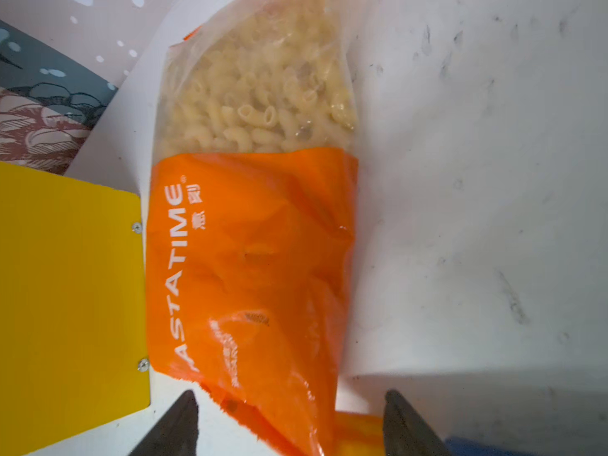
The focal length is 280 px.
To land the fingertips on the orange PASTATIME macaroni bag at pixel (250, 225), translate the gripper 20mm left, 29mm up and 76mm forward.
